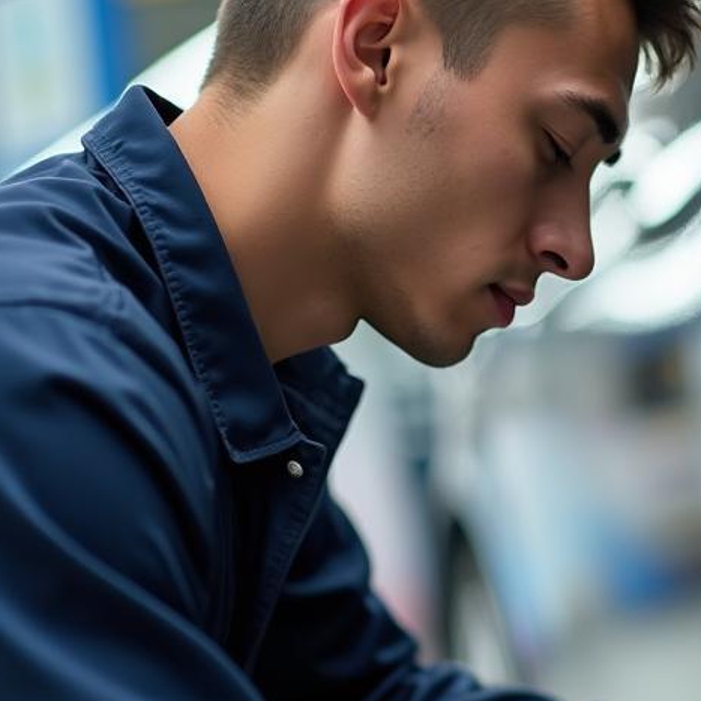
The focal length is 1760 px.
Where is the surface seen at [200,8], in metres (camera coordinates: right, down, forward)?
(-0.92, -2.11, 11.17)

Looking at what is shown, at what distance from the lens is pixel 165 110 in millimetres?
1214

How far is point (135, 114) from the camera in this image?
1.11m

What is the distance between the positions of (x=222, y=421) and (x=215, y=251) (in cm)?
10

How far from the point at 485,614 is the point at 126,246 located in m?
1.60

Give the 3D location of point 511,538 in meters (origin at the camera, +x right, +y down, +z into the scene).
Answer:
(0.19, 0.23, 2.11)

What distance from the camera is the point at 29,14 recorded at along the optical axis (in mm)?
5877

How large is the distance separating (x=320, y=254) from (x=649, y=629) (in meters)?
0.58

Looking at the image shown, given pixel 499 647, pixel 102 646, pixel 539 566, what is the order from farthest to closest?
1. pixel 499 647
2. pixel 539 566
3. pixel 102 646

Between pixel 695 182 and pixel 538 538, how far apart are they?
0.71 metres

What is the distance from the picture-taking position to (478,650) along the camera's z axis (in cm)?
267

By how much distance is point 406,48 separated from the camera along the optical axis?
1059 millimetres

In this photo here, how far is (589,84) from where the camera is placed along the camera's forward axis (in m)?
1.07

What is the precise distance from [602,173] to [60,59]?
4214 mm

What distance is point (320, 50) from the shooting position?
1.09 meters

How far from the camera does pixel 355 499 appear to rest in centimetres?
520

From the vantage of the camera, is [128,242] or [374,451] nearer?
[128,242]

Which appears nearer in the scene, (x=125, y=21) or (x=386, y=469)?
(x=386, y=469)

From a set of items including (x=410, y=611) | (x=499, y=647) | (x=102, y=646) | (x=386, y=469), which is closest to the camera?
(x=102, y=646)

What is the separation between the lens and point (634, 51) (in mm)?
1122

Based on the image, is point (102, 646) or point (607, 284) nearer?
point (102, 646)

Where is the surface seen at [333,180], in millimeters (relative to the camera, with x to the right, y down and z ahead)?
(-10, -103, 1085)

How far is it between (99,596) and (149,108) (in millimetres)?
411
